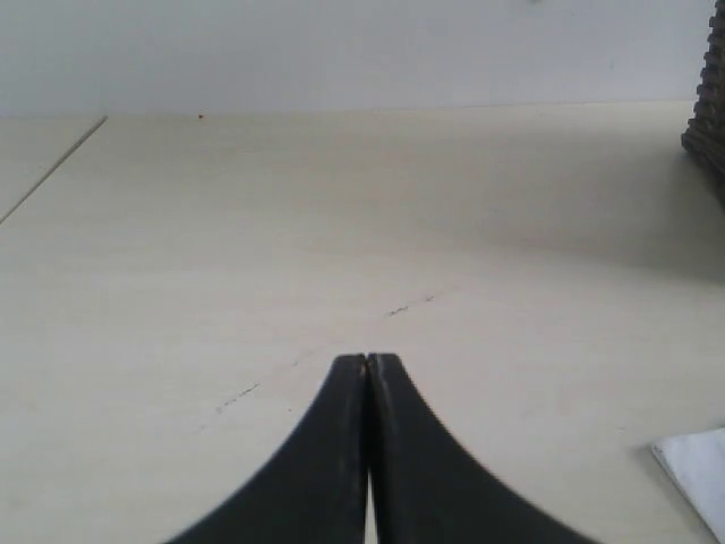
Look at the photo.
The range from the camera to the shirt at 697,465 is 26 centimeters.
Seen from the camera, of point 27,88 and point 77,521 the further one is point 27,88.
Weighing point 630,237 against point 644,44 for camera distance, the nearer is point 630,237.
The distance between the lens and point 526,78 is 62 centimeters.
Measured from the camera, point 351,130 is 59 centimeters away.
The estimated depth of point 296,230 from the camera is 44 centimeters.
